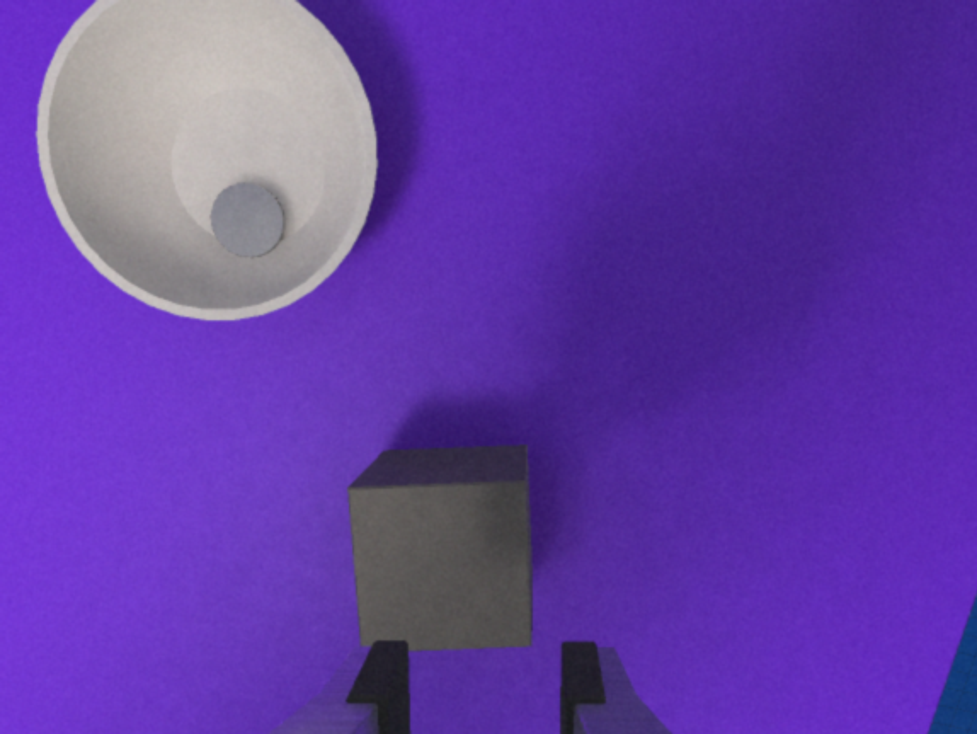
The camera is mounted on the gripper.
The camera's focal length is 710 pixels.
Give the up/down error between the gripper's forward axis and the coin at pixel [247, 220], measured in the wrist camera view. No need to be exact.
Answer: up by 0.10 m
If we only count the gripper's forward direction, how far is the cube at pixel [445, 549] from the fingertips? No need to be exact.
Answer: 0.06 m
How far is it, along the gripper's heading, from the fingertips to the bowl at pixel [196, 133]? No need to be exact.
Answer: 0.11 m
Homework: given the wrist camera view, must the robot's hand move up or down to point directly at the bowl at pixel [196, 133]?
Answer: up
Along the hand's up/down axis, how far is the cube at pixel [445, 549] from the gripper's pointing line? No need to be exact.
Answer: up by 0.01 m
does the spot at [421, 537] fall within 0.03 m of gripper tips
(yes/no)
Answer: no
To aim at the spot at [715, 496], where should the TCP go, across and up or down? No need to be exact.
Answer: right by 0.07 m, then up by 0.01 m
